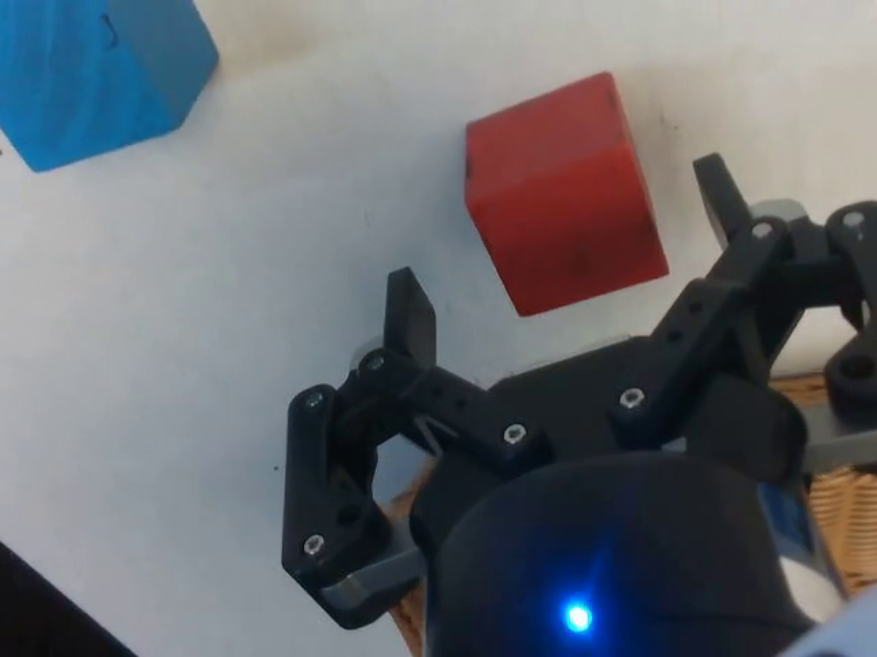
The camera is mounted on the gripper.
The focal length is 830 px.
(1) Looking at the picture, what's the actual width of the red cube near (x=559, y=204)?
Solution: 0.047 metres.
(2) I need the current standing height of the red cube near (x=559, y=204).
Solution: 0.055 metres.
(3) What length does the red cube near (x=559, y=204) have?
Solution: 0.067 metres.
